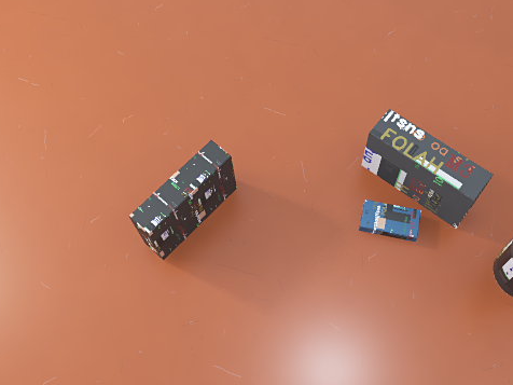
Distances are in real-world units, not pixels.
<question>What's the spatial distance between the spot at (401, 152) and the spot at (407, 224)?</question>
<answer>Roughly 7.3 cm</answer>
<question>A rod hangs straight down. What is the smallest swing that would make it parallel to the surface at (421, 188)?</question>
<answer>Roughly 0 degrees</answer>
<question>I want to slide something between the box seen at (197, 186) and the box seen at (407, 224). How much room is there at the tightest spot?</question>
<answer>Roughly 12.6 cm</answer>
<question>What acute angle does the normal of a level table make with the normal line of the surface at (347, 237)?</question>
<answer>Roughly 0 degrees</answer>
